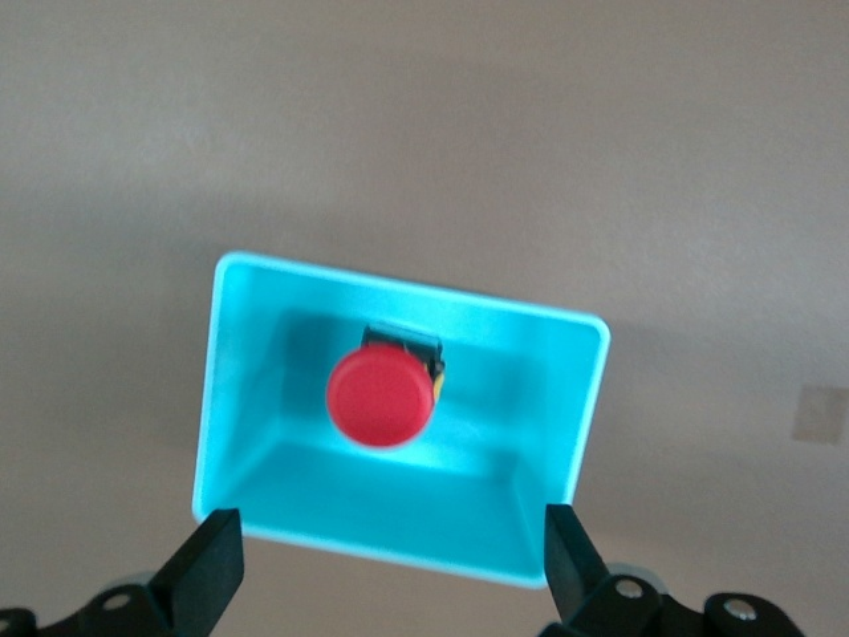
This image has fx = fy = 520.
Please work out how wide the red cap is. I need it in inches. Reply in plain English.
From the image, the width of the red cap is estimated at 1.5 inches.

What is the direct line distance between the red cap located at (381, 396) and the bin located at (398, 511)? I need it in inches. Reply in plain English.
From the red cap to the bin it is 3.0 inches.

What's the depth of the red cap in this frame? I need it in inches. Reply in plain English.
As far as I can tell, the red cap is 7.1 inches from the camera.

